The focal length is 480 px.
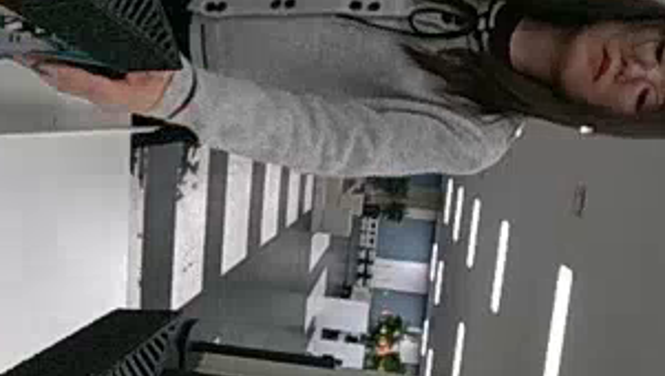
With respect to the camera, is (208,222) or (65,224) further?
(208,222)

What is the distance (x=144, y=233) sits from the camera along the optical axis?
2.294 meters

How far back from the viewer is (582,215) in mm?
3944

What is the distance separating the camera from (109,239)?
0.683 metres

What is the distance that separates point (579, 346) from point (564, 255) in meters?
0.847

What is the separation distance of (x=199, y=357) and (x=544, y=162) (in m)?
3.976

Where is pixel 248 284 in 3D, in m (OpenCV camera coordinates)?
(-0.703, 0.811, 4.064)

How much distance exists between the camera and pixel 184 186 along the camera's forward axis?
104.38 inches

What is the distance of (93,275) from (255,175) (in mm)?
3318

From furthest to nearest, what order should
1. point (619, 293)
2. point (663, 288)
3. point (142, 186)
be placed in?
point (619, 293) > point (663, 288) > point (142, 186)

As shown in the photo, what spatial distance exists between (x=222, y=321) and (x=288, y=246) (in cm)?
197.7

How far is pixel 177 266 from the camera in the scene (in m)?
2.666

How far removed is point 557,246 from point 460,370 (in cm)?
471.2

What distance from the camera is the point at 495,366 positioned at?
20.067 feet

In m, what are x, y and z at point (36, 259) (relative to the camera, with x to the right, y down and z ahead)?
(-0.335, 0.082, 0.551)

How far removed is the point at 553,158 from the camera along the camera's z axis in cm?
483.8

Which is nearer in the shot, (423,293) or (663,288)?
(663,288)

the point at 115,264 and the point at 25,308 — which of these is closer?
the point at 25,308

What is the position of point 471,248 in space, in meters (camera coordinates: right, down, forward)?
(2.554, 1.114, 8.685)

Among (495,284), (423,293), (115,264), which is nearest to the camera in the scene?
(115,264)

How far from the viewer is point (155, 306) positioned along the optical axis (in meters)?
2.465

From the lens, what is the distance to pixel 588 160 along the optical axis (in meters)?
3.934

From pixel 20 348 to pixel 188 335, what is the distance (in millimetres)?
2510
